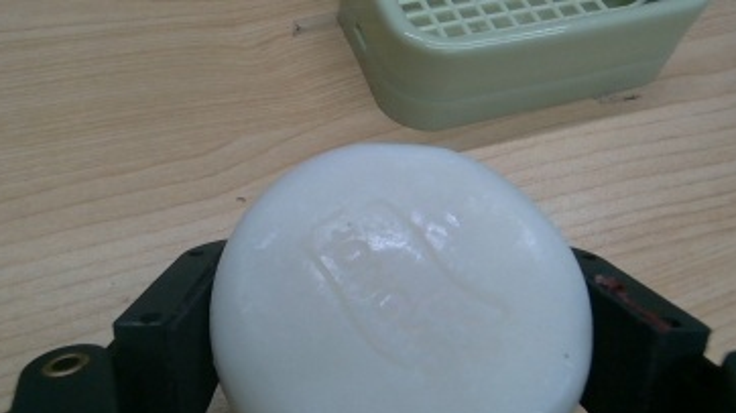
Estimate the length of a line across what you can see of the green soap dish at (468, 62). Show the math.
Actual size ~ 11.5 cm
Opposite edges: (362, 65), (661, 65)
Size in the image = 661 - 362 = 299 px
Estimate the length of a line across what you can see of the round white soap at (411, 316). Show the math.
Actual size ~ 6.1 cm
Opposite edges: (212, 316), (588, 316)
Size in the image = 588 - 212 = 376 px
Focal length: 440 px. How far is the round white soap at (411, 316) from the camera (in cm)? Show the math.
Depth = focal length * actual size / size in the image = 440 * 6.1 / 376 = 7.1 cm
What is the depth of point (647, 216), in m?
0.147
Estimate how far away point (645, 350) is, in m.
0.067
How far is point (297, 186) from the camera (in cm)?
7.8
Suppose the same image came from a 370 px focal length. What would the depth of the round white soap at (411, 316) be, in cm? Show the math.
Depth = focal length * actual size / size in the image = 370 * 6.1 / 376 = 6.0 cm
